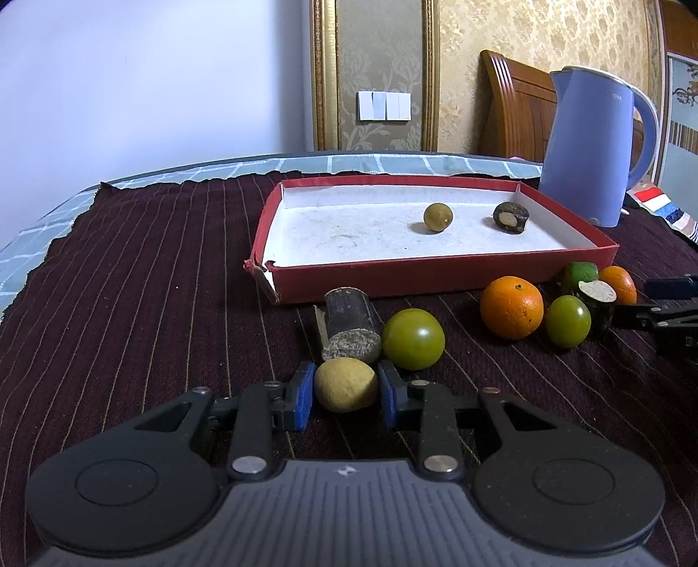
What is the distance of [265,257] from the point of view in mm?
230

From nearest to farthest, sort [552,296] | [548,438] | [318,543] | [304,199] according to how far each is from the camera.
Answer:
[318,543] < [548,438] < [552,296] < [304,199]

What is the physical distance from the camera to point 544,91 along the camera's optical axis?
3.173 ft

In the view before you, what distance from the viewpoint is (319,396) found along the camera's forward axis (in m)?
0.140

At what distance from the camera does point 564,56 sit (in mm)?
979

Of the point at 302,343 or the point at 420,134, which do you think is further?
the point at 420,134

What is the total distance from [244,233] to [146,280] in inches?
4.41

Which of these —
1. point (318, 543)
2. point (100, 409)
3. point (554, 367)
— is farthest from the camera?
point (554, 367)

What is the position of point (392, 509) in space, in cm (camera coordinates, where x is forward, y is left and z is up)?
(4.8, -0.8, -3.8)

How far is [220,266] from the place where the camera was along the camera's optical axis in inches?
10.49

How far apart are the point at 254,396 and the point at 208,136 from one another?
3.107 ft

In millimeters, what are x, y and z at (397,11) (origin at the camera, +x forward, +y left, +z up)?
(700, -154, 830)

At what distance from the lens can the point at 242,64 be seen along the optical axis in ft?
2.422

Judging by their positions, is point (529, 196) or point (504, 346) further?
point (529, 196)

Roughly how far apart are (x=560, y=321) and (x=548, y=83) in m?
1.386

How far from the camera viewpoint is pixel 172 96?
71.7 cm

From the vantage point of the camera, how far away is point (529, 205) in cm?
36.2

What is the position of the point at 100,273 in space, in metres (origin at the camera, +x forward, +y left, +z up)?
(0.262, 0.247, 0.017)

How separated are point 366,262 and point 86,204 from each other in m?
0.629

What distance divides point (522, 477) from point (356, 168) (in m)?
0.550

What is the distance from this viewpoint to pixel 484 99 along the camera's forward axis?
99.4 centimetres

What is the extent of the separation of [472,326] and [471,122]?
1117mm

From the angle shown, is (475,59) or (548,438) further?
(475,59)
